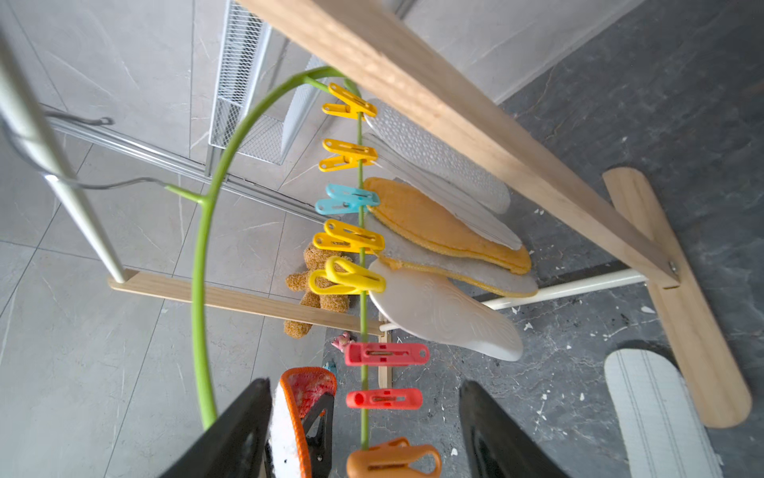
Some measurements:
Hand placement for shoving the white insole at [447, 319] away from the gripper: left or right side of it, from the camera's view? left
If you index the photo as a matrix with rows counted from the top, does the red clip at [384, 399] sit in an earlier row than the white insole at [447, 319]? no
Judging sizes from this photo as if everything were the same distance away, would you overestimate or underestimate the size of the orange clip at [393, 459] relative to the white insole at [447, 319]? overestimate
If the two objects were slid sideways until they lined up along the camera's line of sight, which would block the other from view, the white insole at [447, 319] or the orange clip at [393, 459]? the orange clip
